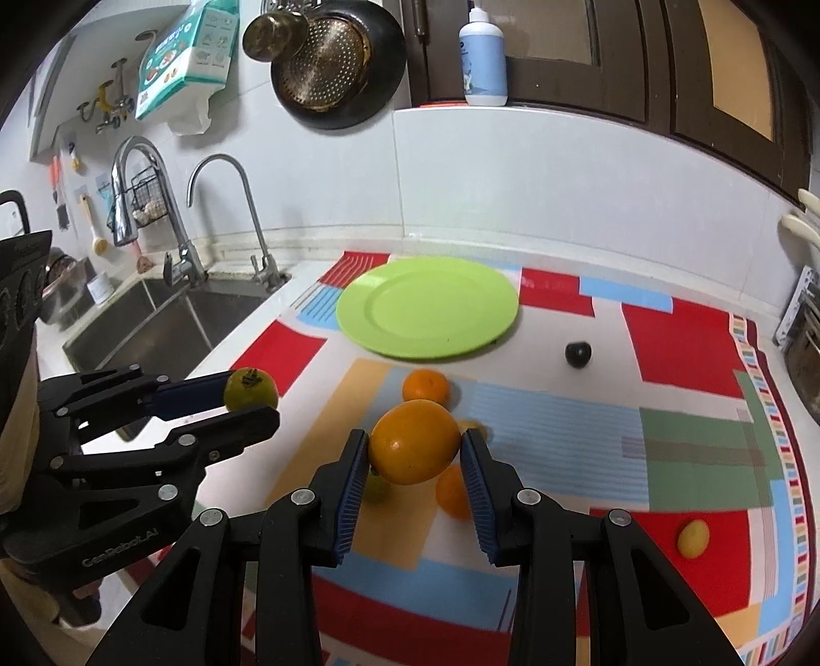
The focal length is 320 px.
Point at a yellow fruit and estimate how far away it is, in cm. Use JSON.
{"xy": [249, 387], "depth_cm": 13.0}
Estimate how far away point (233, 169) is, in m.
0.487
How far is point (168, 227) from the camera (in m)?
0.659
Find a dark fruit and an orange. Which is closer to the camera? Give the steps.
Dark fruit: pixel (579, 352), depth ≈ 28.7 cm
Orange: pixel (414, 442), depth ≈ 10.6 cm
Comparison: 10.6 < 28.7
Closer to the camera: orange
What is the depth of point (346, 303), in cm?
38.8
